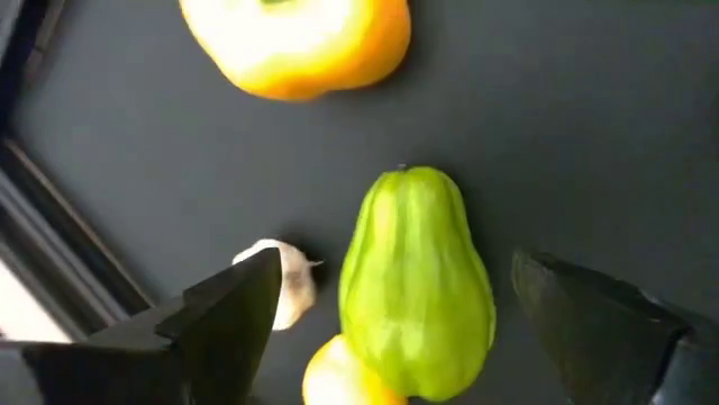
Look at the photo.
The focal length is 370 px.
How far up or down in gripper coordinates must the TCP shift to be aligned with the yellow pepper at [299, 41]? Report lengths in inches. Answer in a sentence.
The up/down move of the end effector in its own frame that lines it up with the yellow pepper at [299, 41] is 2.6 in up.
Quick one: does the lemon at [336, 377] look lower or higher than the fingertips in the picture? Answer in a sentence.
In the picture, the lemon at [336, 377] appears lower than the fingertips.
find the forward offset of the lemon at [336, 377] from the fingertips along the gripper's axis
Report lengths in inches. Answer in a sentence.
Looking down the gripper's axis, the fingertips are behind the lemon at [336, 377] by 1.8 in.
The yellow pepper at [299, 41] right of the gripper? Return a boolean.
false
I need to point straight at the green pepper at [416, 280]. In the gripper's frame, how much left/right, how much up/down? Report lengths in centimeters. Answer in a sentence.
Aligning the claw with the green pepper at [416, 280] in the gripper frame takes 1.1 cm to the right and 2.2 cm down.
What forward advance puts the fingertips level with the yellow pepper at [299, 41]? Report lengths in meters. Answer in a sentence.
The yellow pepper at [299, 41] lies ahead of the gripper tips, along the gripper axis, by 0.025 m.
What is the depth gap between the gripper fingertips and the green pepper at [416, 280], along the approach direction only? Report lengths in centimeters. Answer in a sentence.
To be level with the green pepper at [416, 280], the gripper must still advance 3.0 cm.
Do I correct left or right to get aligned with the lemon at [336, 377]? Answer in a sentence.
Measured against the claw, the lemon at [336, 377] lies left.
